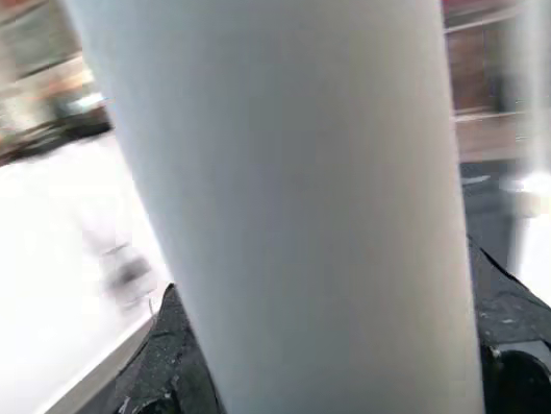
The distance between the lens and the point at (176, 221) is 5.6 cm.
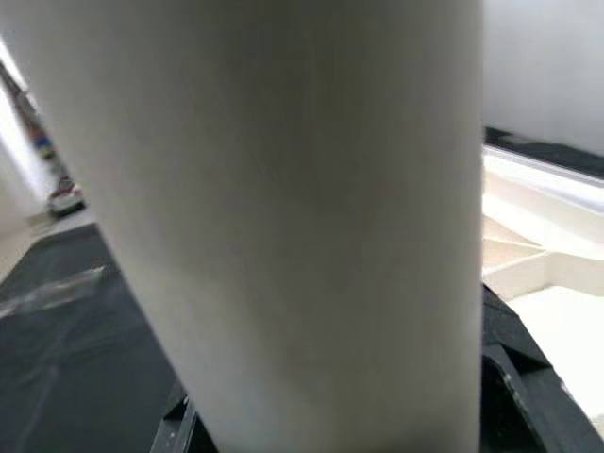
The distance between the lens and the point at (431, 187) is 4.6 cm.
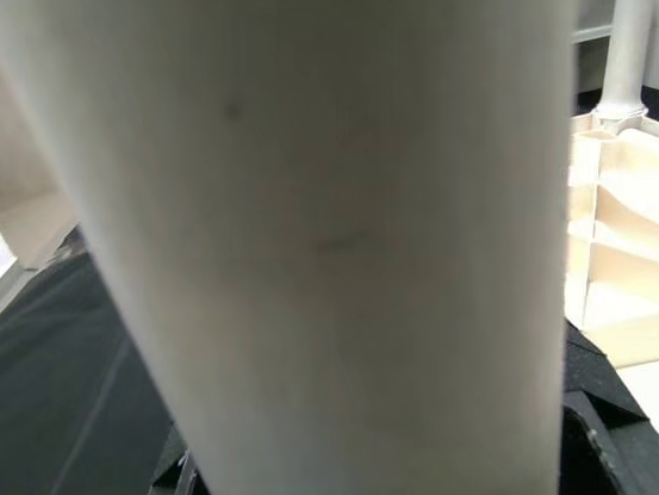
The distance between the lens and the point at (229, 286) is 4.9 cm.
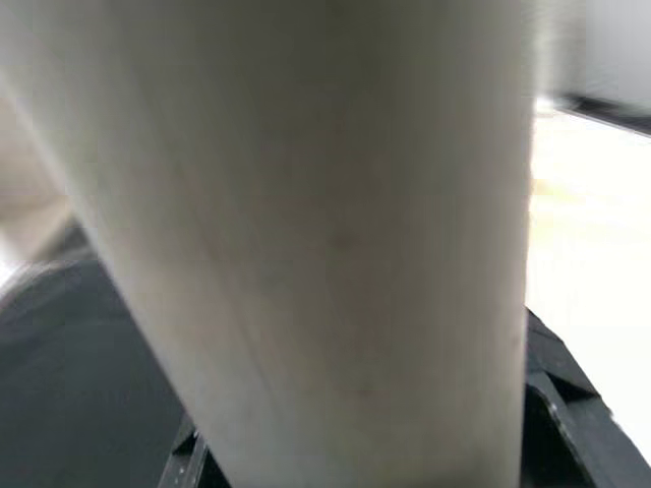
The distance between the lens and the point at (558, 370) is 6.4 cm.
